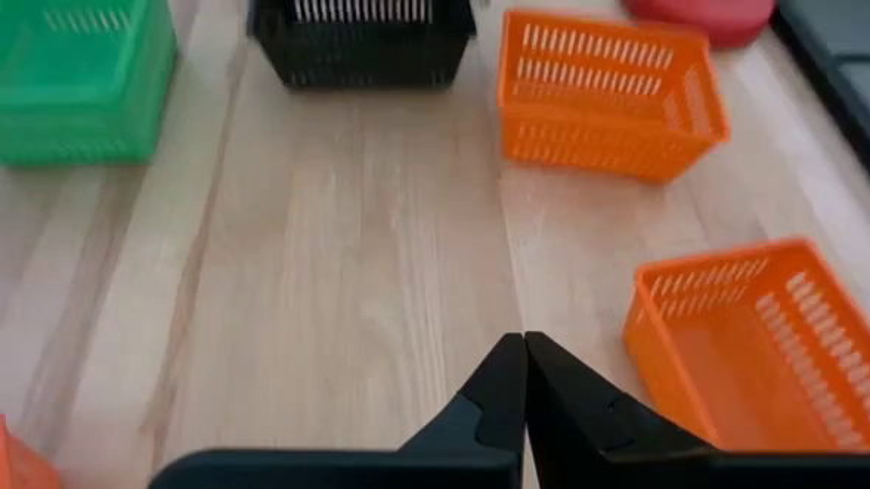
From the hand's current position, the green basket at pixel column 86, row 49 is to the left.
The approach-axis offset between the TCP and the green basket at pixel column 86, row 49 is 29.3 centimeters.
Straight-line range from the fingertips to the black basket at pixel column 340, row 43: 29.7 centimeters.
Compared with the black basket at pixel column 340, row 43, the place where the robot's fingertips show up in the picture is lower.
